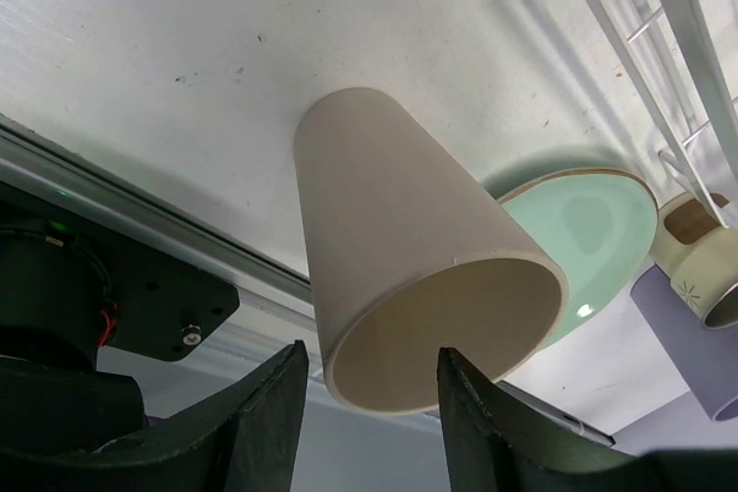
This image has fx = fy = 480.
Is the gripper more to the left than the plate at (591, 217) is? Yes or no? yes
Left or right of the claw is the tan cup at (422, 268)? right
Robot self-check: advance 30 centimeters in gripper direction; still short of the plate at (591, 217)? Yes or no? no
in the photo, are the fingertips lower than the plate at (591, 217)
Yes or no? yes
